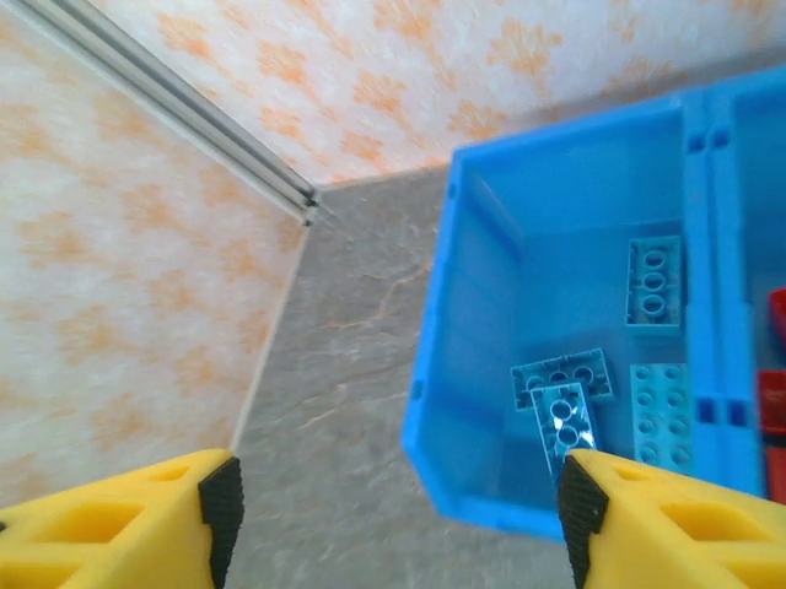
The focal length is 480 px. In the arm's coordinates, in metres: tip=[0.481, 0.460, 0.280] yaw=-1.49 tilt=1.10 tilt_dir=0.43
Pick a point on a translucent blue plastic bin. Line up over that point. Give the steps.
Translucent blue plastic bin: pixel (491, 319)
Going straight down, the gripper lands at: (650, 536)
Offset right in the picture ≈ -0.064 m
Offset up in the picture ≈ 0.142 m
Picture right, in the arm's axes = (cos(yaw), sin(yaw)) = (cos(-1.49), sin(-1.49)) = (0.081, -0.997)
Picture up, in the arm's axes = (-sin(yaw), cos(yaw)) = (0.997, 0.081)
Move = offset right × picture right + offset up × picture up = -0.064 × (0.081, -0.997) + 0.142 × (0.997, 0.081) = (0.136, 0.075) m
Goal = tip + move = (0.481, 0.460) + (0.136, 0.075) = (0.617, 0.535) m
Distance to move = √(0.136² + 0.075²) = 0.155 m
Lined up to begin with (within 0.02 m)? 0.155 ≥ 0.02, so no
